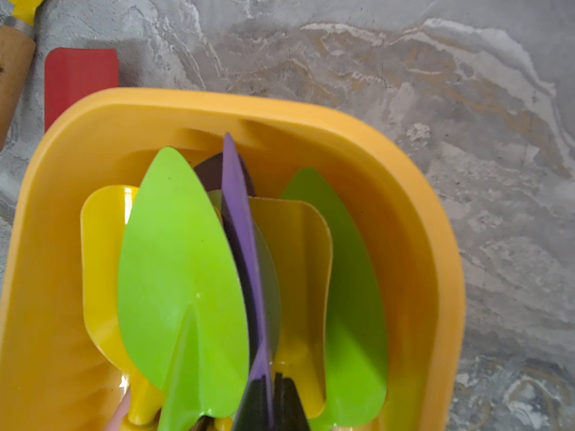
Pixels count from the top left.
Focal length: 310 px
What length does the green blade @ (181, 307) have?

It comes to about 0.095 m.

how far apart the green blade @ (181, 307) and the purple blade @ (237, 210)

Just about 0.044 m.

